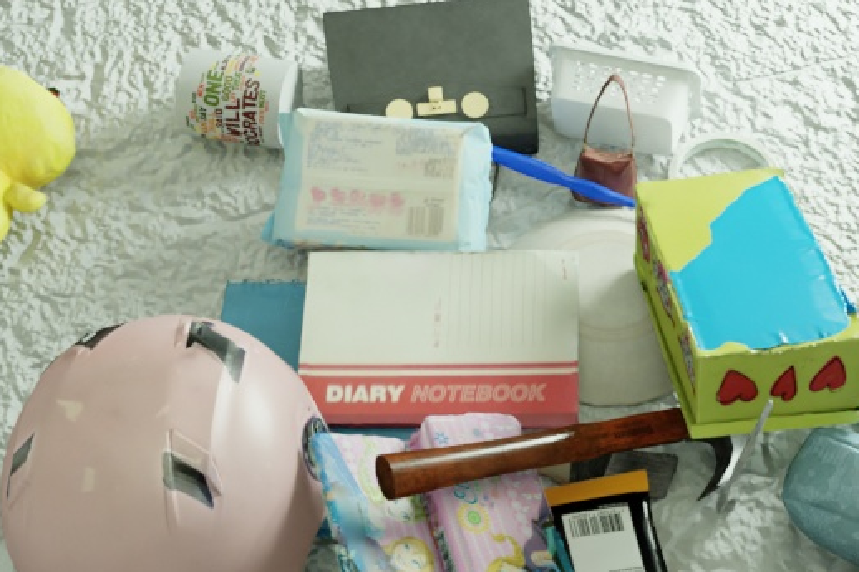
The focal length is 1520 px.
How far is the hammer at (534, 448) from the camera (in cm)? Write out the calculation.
Edges: (376, 458), (734, 453)
Physical span across the line of sight: about 24.8 cm
Span in pixels = sqrt((734 - 376)^2 + (458 - 453)^2) = 358 px
Depth = focal length * physical span / span in pixels = 1520 * 24.8 / 358 = 105.3 cm
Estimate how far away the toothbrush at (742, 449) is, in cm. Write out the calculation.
Edges: (775, 400), (717, 512)
Physical span across the line of sight: about 8.5 cm
Span in pixels = sqrt((775 - 717)^2 + (512 - 400)^2) = 126 px
Depth = focal length * physical span / span in pixels = 1520 * 8.5 / 126 = 102.5 cm
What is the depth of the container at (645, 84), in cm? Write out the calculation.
Edges: (550, 86), (694, 111)
Physical span across the line of sight: about 12.2 cm
Span in pixels = sqrt((694 - 550)^2 + (111 - 86)^2) = 146 px
Depth = focal length * physical span / span in pixels = 1520 * 12.2 / 146 = 127.0 cm
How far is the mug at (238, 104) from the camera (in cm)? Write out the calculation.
Edges: (177, 98), (300, 99)
Physical span across the line of sight: about 10.6 cm
Span in pixels = sqrt((300 - 177)^2 + (99 - 98)^2) = 123 px
Depth = focal length * physical span / span in pixels = 1520 * 10.6 / 123 = 131.0 cm
